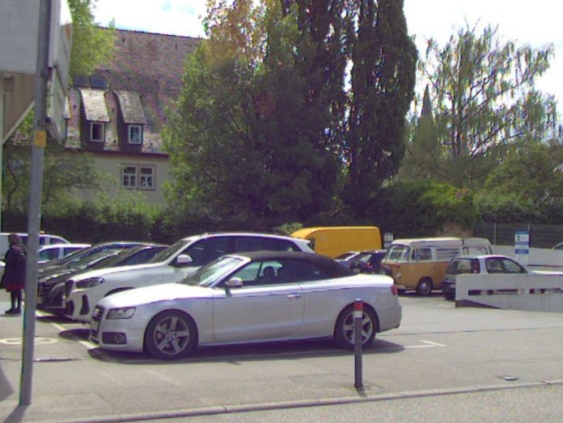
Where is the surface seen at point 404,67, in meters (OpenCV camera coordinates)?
(7.63, -8.57, 50.30)

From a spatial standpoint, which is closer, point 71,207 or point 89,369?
point 89,369

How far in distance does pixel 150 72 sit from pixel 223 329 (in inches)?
2348

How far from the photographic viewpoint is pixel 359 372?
29.2ft

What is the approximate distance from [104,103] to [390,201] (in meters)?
27.3

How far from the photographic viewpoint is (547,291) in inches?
1029

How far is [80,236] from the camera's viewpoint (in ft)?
134

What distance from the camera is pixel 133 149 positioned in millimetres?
62833

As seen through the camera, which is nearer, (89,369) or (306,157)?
(89,369)

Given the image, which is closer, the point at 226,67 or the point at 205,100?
the point at 226,67

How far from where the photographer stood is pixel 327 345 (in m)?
11.3

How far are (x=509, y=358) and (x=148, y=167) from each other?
54836 mm

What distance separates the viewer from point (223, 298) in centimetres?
1071

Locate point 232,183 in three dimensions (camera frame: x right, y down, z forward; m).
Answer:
(-2.86, -1.57, 46.71)

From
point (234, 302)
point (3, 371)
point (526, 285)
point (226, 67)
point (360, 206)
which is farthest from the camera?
point (360, 206)

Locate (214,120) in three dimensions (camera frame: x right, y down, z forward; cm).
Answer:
(-358, -466, 4310)

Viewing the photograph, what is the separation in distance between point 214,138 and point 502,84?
33.6 metres

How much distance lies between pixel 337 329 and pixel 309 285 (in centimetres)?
77

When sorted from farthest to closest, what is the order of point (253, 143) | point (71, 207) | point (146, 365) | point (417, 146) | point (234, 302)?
1. point (417, 146)
2. point (253, 143)
3. point (71, 207)
4. point (234, 302)
5. point (146, 365)

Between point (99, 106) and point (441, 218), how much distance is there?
30.7 meters

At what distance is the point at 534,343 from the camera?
11835 millimetres

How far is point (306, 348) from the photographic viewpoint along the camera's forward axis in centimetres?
1089

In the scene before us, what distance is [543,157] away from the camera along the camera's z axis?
5688 cm
